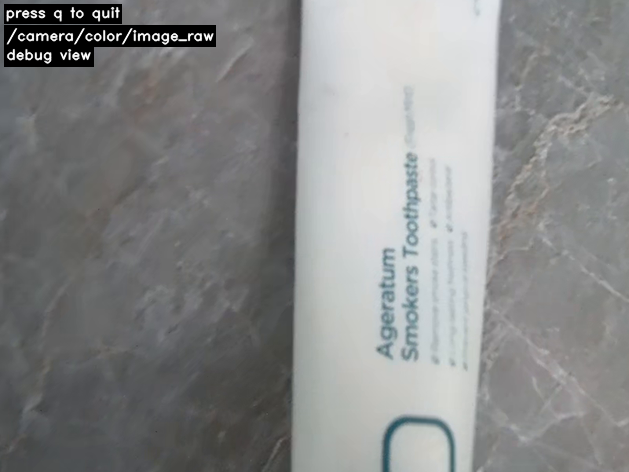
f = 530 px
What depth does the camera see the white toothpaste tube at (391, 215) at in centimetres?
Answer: The depth is 9.2 centimetres.
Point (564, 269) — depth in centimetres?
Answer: I'd estimate 11.1 centimetres.
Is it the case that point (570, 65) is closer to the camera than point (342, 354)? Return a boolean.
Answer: false
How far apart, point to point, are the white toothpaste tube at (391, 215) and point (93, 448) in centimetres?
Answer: Around 6.2 centimetres, point to point.
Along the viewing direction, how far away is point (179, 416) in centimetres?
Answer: Depth: 9.2 centimetres.
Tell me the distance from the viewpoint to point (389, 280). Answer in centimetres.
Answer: 8.8 centimetres from the camera.
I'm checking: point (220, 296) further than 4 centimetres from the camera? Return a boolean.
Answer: true
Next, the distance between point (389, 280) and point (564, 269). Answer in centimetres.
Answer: Estimated: 4.8 centimetres.
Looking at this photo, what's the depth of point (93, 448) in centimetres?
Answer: 8.9 centimetres or so.
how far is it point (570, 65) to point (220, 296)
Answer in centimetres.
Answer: Best guess: 9.5 centimetres.
